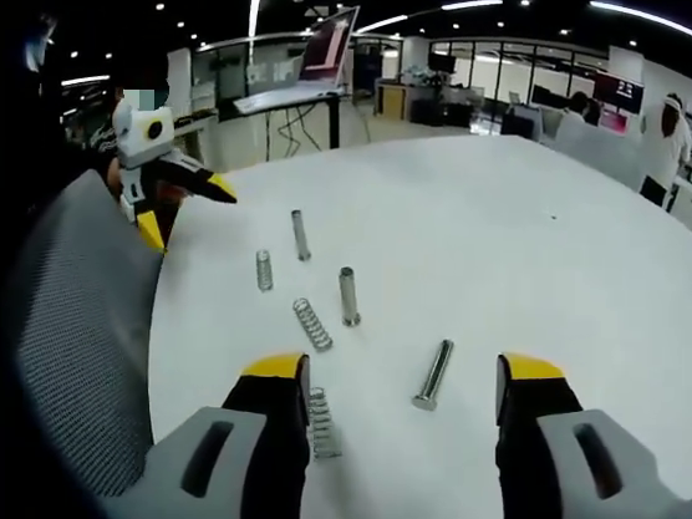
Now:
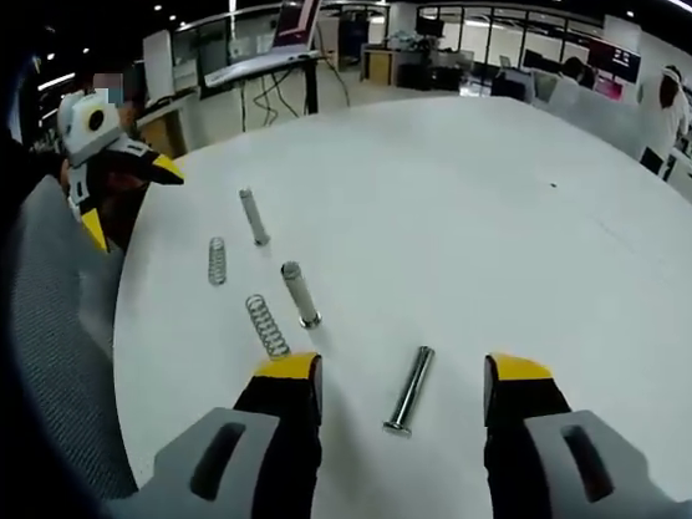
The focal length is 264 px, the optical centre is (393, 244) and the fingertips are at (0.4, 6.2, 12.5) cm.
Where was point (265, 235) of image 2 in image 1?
[307, 252]
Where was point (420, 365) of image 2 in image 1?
[443, 354]
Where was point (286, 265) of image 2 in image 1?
[342, 271]
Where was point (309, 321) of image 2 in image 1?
[350, 320]
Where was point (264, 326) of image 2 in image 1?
[310, 324]
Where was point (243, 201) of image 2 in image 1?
[294, 219]
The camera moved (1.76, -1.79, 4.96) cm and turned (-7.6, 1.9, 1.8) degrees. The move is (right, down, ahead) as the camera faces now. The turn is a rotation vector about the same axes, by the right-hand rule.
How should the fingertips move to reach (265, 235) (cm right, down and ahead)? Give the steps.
In image 1: (307, 252)
Lens distortion: too large to triangulate
Depth by eye ~ 23.8 cm
Right of the camera ~ -12.5 cm
Down from the camera ~ -0.8 cm
Offset = (right, down, depth) - fingertips = (-12.5, -0.8, 23.8) - (0.4, 6.2, 12.5) = (-12.9, -7.0, 11.3) cm
Between the fingers? no
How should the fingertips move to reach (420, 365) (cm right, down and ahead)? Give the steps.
In image 1: (443, 354)
Lens distortion: small
With the camera's turn undone = (443, 354) rotated by (7.6, -1.9, -1.8) degrees = (435, 313)
Shift in y = 313 - 365 = -52 px
Pixels from centre = 313 - 244 = 69 px
Depth = (focal length * move down - pixels from centre * move ahead) / shift = (264 * (-1.79) - 69 * 4.96) / (-52) = (-472.56 - 342.24) / (-52) = -814.8 / (-52) = 15.7 cm
Right of the camera ~ 1.8 cm
Down from the camera ~ 7.8 cm
Offset = (right, down, depth) - fingertips = (1.8, 7.8, 15.7) - (0.4, 6.2, 12.5) = (1.4, 1.6, 3.2) cm
Between the fingers? no
